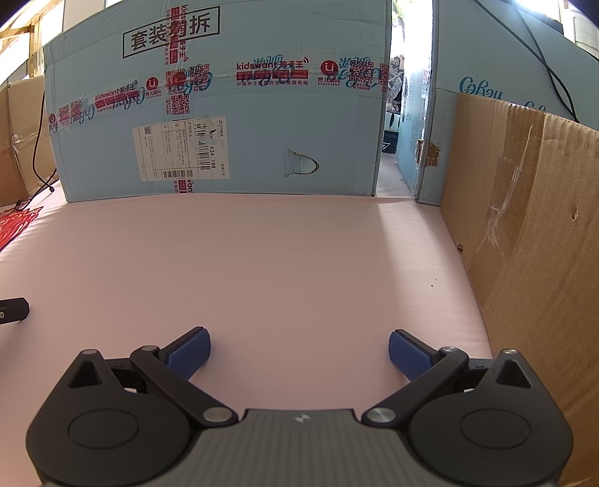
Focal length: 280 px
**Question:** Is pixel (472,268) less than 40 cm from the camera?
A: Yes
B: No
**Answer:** A

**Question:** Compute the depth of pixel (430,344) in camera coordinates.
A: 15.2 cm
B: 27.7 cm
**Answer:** A

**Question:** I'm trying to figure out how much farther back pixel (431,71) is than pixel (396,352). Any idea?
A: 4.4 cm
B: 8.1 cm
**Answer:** B

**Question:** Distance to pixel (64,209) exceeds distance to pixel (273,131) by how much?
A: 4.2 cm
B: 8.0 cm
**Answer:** A

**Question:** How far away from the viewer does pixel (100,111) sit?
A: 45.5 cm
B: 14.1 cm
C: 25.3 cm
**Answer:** C

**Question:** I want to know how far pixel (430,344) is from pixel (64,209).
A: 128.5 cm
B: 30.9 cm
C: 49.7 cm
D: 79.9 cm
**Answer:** C

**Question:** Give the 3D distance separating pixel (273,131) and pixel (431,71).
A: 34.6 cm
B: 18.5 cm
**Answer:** B

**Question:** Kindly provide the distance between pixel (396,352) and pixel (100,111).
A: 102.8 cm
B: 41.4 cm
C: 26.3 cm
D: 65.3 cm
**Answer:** B

